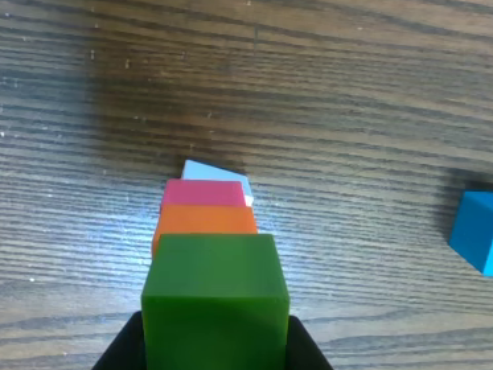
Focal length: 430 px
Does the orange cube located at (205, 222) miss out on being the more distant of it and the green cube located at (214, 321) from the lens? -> no
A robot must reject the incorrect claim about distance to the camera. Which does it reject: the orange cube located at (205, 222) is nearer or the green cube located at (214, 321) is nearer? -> the orange cube is nearer
